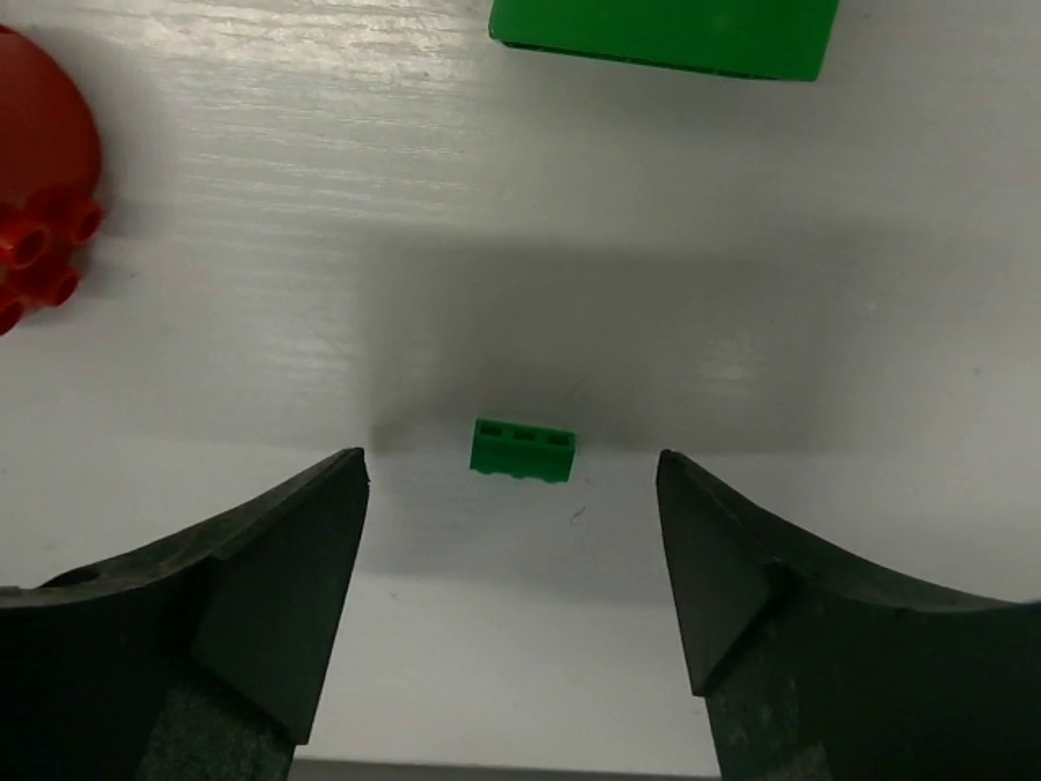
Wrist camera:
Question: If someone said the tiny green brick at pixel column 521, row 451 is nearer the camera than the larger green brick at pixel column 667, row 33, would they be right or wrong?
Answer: wrong

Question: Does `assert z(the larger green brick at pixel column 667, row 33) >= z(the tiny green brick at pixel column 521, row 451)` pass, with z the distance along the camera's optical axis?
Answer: no

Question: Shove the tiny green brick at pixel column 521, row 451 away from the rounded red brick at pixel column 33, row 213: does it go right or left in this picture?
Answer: right

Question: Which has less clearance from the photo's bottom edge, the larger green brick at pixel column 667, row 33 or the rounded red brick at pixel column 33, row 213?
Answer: the rounded red brick

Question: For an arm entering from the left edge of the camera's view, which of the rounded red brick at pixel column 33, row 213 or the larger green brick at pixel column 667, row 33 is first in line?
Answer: the rounded red brick

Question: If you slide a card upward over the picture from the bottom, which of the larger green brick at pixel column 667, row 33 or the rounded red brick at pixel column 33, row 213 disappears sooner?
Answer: the rounded red brick

